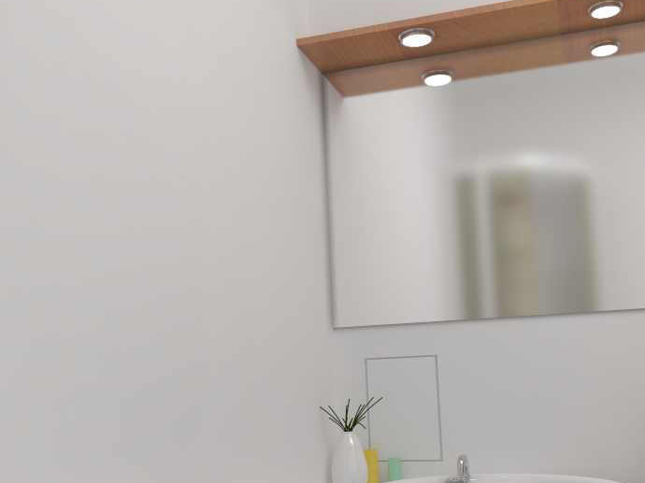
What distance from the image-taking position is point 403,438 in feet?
8.66

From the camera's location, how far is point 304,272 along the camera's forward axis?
99.8 inches

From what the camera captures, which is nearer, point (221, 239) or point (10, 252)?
point (10, 252)

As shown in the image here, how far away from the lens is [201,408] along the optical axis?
179cm

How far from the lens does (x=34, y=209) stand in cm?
131

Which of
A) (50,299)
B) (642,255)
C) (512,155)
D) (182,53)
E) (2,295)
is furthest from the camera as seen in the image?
(512,155)

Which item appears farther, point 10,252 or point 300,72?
point 300,72

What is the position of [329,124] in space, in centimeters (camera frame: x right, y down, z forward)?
(2, -40, 288)

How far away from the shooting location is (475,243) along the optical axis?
2657 millimetres

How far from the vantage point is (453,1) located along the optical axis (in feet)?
8.76

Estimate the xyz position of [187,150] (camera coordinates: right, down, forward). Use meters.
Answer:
(-0.30, -0.20, 1.85)

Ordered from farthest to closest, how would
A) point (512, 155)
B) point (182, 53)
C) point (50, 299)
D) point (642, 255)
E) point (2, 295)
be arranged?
1. point (512, 155)
2. point (642, 255)
3. point (182, 53)
4. point (50, 299)
5. point (2, 295)

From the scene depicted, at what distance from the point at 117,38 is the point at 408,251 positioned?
1367 millimetres

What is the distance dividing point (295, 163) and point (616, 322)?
3.55 feet

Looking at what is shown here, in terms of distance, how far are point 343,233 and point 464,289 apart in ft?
1.48

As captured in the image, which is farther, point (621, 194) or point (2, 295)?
point (621, 194)

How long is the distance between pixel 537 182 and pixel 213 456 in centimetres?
139

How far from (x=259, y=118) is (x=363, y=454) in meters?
1.06

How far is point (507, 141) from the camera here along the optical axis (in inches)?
105

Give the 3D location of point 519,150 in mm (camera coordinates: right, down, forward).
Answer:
(625, -287, 2661)

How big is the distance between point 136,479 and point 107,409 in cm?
16

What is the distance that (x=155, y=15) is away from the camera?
5.81ft

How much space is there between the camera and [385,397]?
268 cm
